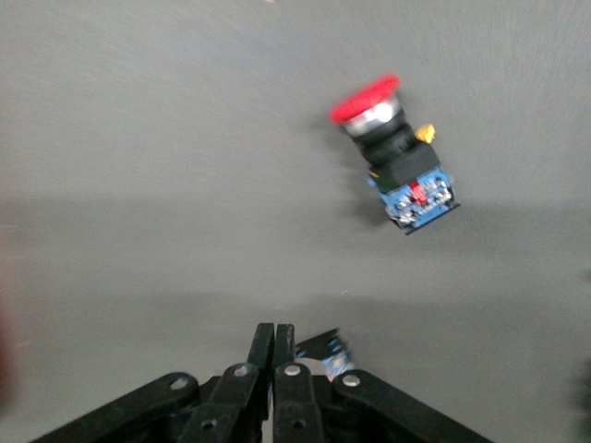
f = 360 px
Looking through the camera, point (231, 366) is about 0.121 metres away.
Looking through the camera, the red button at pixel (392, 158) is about 0.179 metres away.
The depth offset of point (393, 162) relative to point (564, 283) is -0.044 metres.
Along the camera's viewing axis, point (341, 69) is 0.193 metres out.
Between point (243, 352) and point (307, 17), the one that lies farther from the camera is point (243, 352).
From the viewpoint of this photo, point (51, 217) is 0.222 metres away.
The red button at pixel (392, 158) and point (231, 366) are 0.122 metres apart.
